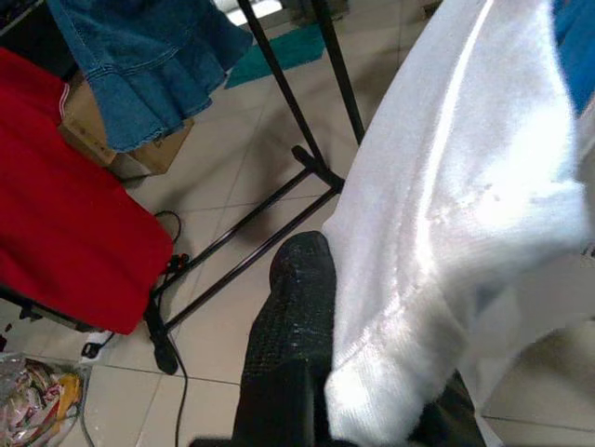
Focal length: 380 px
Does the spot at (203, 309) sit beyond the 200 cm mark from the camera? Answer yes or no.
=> no
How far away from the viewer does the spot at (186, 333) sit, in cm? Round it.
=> Roughly 94 cm from the viewpoint.
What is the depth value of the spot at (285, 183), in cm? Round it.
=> I'd say 110 cm.
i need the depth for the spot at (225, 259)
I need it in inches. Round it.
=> Approximately 41 in.
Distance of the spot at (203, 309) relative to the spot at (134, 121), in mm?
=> Roughly 531 mm.
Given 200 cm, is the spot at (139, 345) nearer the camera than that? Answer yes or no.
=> yes
